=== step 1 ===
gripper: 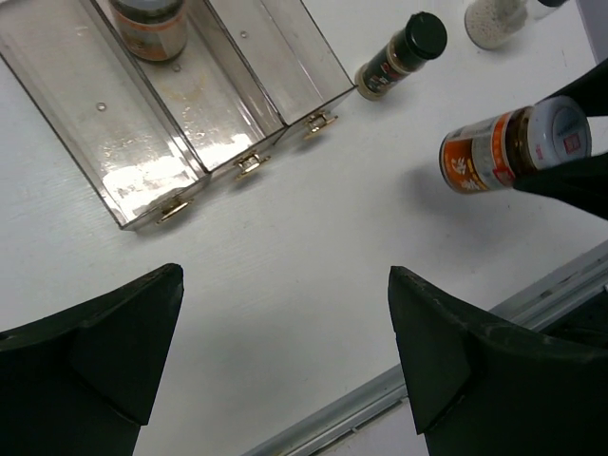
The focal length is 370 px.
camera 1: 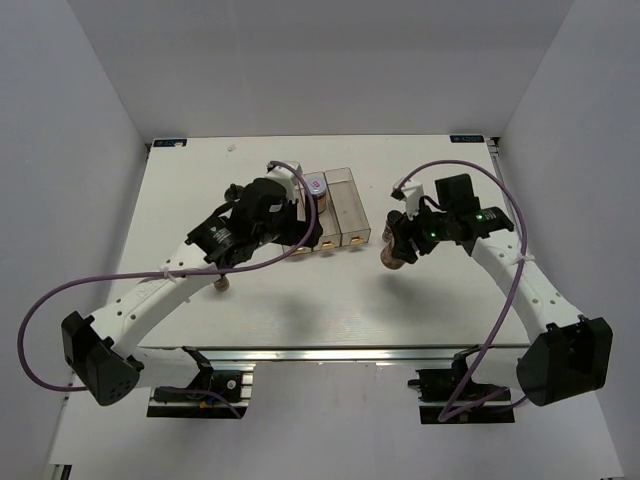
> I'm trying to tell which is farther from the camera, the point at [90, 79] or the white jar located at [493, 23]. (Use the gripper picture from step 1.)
the white jar located at [493, 23]
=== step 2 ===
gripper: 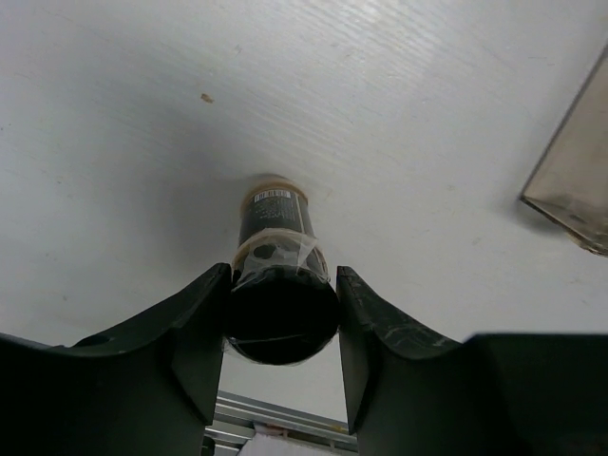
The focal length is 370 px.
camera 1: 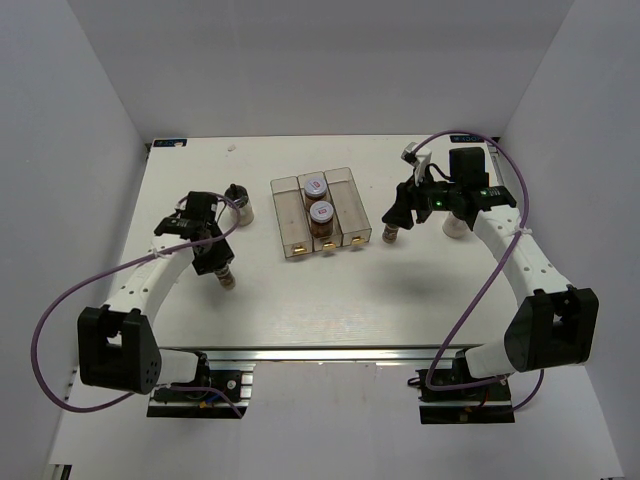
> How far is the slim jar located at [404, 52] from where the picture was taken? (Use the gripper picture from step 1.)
0.327 metres
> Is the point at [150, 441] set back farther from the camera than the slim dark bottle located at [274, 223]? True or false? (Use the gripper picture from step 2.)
false
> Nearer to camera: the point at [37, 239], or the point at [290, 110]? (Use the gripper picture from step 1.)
the point at [37, 239]
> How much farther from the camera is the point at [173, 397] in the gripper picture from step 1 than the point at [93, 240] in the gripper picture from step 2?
0.118 metres
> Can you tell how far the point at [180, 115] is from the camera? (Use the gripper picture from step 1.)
0.359 metres
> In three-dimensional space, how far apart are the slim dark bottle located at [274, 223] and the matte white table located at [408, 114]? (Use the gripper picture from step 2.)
0.110 metres
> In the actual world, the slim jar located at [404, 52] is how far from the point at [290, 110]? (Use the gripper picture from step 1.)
0.124 metres
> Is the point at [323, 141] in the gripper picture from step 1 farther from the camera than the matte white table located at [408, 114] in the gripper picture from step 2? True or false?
true
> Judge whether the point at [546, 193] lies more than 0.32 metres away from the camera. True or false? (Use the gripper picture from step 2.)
false
